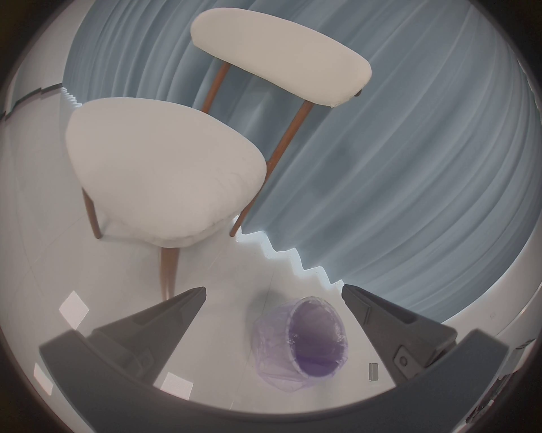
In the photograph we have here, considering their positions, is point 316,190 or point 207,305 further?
point 316,190

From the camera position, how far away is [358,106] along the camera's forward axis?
1.238ft

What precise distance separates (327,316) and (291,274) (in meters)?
0.387

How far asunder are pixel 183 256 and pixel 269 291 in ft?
1.331

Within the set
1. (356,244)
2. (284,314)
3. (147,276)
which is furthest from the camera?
(356,244)

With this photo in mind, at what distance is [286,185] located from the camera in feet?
1.898

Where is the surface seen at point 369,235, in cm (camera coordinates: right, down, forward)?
(50.5, 9.6, 66.2)

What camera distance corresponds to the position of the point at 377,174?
1.657 ft

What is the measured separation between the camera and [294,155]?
484mm

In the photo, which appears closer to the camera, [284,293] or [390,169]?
[390,169]

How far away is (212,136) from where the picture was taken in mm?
262

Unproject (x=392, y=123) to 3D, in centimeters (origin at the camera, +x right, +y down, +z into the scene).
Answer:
(38.3, -29.4, 32.7)

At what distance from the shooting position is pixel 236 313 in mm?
482

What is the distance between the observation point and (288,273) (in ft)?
2.515

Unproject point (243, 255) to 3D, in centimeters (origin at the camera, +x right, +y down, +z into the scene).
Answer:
(-13.4, 19.2, 70.0)

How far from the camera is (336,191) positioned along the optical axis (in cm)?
50.8

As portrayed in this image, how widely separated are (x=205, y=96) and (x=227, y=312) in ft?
2.594

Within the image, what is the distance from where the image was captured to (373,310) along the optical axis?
5.5cm

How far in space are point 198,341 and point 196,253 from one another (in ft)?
1.126

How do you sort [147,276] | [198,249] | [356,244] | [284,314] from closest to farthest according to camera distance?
[284,314], [147,276], [198,249], [356,244]

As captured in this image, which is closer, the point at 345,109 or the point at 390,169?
the point at 345,109

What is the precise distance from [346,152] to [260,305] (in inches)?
27.06

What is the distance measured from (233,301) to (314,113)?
2.396 ft
